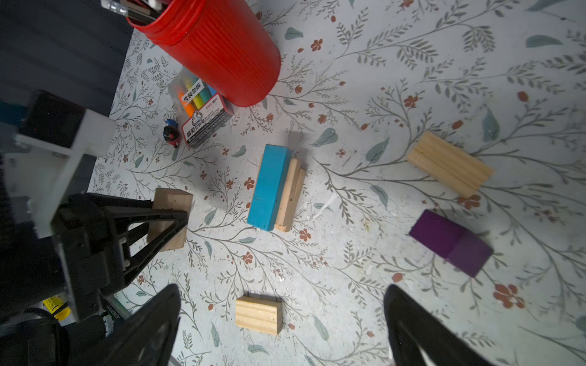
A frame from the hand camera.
Estimate the camera's range to the purple block near (452, 242). (in m) Round it. The z-distance from the camera to the purple block near (452, 242) is 0.17 metres.
Estimate the camera's range to the teal-blue block near (277, 154). (in m) Round it. The z-distance from the camera to the teal-blue block near (277, 154) is 0.23 metres.
What is the longest dimension of the teal-blue block near (277, 154) (m)? Round it. At its longest, the teal-blue block near (277, 154) measures roughly 0.09 metres.
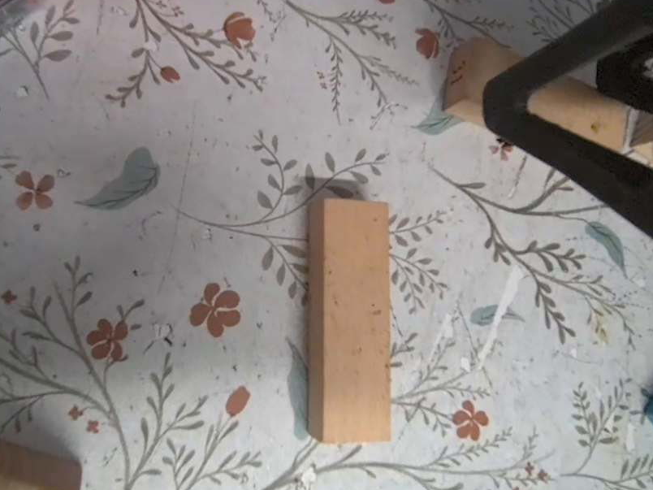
Estimate the camera's range to the tan wood block near (347, 288). (in m) Round it. The z-distance from the camera to the tan wood block near (347, 288) is 0.18 metres.
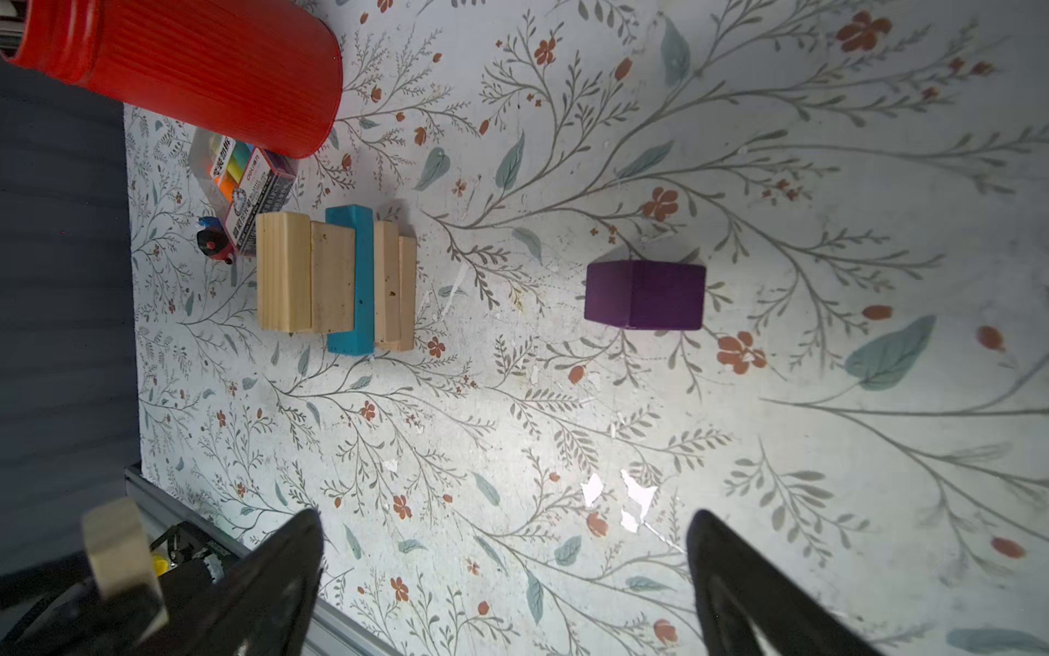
Estimate the camera's range to the blue block near (355, 343). (in m) Round it. The z-distance from the camera to the blue block near (355, 343) is 0.24 metres.
